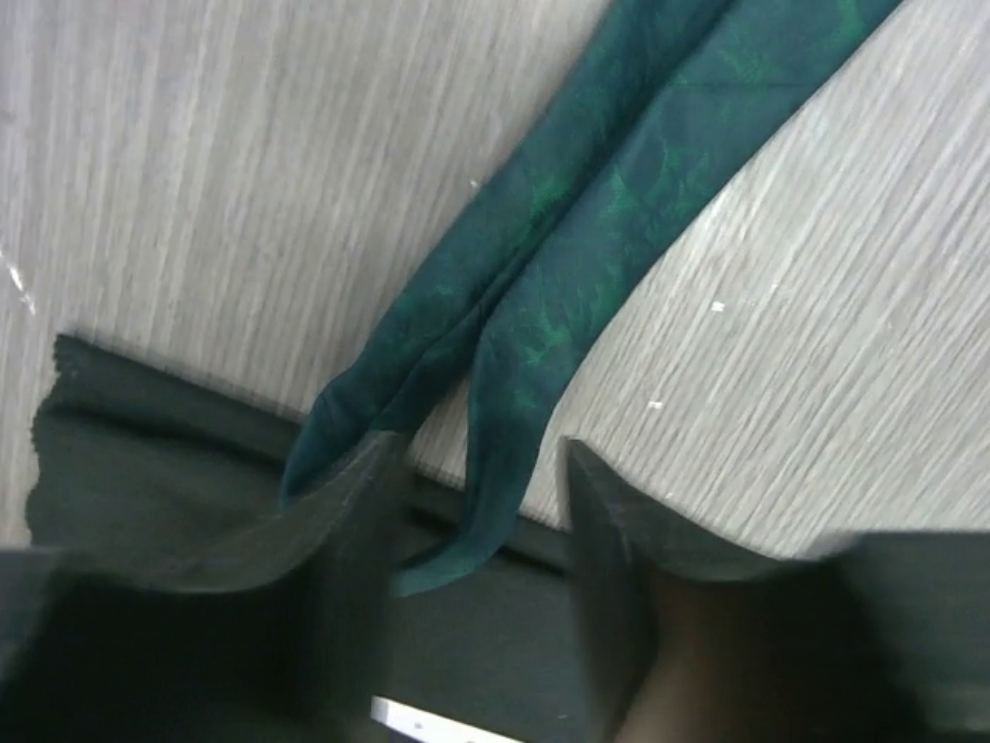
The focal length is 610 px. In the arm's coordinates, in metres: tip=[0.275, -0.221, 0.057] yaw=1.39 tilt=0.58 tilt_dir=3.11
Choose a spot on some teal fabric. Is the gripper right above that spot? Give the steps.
Teal fabric: at (678, 89)
Spot straight below the gripper: (490, 419)
Offset right in the picture ≈ 0.046 m
Offset up in the picture ≈ 0.085 m
Picture right, in the arm's axes = (cos(yaw), sin(yaw)) = (cos(1.39), sin(1.39)) = (0.180, 0.984)
Picture up, in the arm's axes = (-sin(yaw), cos(yaw)) = (-0.984, 0.180)
Move = offset right · picture right + offset up · picture up = 0.046 · (0.180, 0.984) + 0.085 · (-0.984, 0.180) = (-0.075, 0.061) m
New position = tip + move = (0.275, -0.221) + (-0.075, 0.061) = (0.200, -0.160) m
Distance to move = √((-0.075)² + 0.061²) = 0.097 m
Lined up (within 0.02 m)? 0.097 ≥ 0.02, so no
